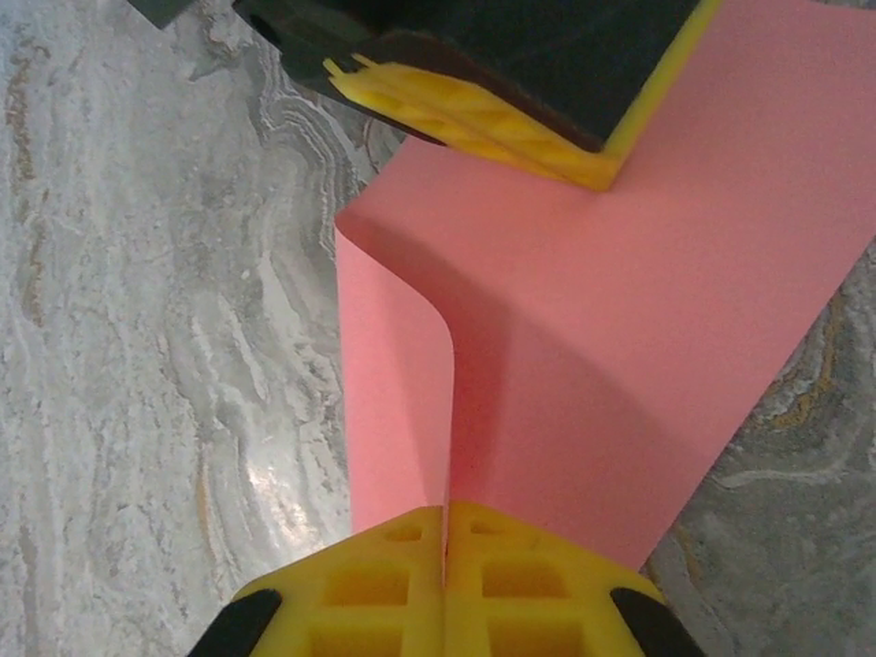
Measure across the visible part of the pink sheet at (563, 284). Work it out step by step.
Actual span ≈ 10.5 cm
Edge pixels: (340, 284), (838, 284)
Apparent span = 838 - 340 = 498 px
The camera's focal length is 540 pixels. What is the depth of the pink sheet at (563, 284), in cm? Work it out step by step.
Distance = focal length * actual span / apparent span = 540 * 10.5 / 498 = 11.4 cm
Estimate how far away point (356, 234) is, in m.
0.133
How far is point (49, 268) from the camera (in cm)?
16.6
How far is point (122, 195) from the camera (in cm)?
16.4
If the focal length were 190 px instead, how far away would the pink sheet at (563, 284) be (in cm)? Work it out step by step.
Distance = focal length * actual span / apparent span = 190 * 10.5 / 498 = 4.0 cm
